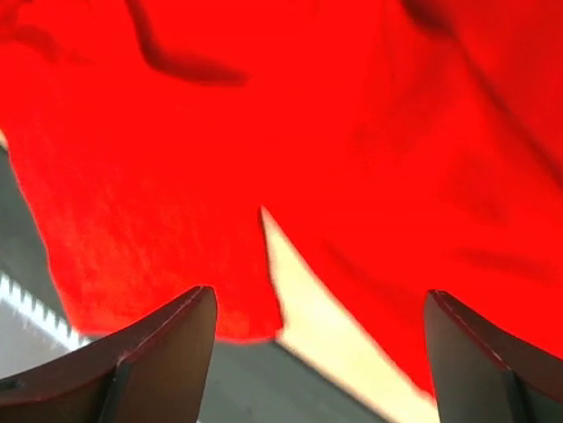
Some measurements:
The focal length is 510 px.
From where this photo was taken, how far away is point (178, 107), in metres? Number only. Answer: 0.237
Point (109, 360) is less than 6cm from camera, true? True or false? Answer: false
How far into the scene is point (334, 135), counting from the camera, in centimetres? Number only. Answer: 20.6
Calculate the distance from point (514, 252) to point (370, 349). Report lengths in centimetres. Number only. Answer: 9.5
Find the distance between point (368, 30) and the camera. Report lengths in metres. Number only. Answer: 0.173
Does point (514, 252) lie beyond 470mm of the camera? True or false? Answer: false
